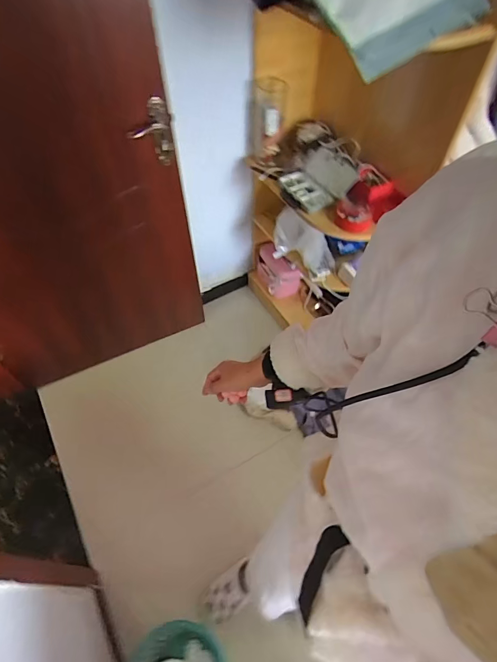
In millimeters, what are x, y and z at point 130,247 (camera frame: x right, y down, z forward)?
(-490, -349, 1581)

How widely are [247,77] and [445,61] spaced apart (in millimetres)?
632

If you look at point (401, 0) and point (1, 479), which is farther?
point (1, 479)

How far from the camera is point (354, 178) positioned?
4.178 ft

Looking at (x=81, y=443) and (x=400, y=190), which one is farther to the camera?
(x=81, y=443)

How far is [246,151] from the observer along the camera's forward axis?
1.476 meters

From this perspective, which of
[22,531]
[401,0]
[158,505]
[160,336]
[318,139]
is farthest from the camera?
[160,336]

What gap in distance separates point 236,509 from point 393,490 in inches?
64.89

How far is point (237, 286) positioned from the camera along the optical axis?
6.841ft

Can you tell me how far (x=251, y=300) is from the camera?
7.059 ft

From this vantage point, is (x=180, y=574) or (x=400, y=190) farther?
(x=180, y=574)

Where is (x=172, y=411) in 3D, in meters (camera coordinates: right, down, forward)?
(-0.387, 0.412, 1.936)

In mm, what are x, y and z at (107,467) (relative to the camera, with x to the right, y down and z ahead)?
(-634, 615, 1699)

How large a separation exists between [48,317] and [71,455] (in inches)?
24.04

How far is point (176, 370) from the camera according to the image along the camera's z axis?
200.8 centimetres

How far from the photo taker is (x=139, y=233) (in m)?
1.553

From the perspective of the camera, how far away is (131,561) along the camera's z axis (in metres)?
1.483

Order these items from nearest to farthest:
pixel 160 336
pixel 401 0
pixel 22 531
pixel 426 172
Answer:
1. pixel 401 0
2. pixel 426 172
3. pixel 22 531
4. pixel 160 336

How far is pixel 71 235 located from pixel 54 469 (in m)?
0.976

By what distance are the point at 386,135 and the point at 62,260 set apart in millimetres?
1247

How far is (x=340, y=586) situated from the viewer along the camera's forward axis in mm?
388

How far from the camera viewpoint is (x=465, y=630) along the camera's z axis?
207 millimetres

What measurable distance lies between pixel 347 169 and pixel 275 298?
0.747 m
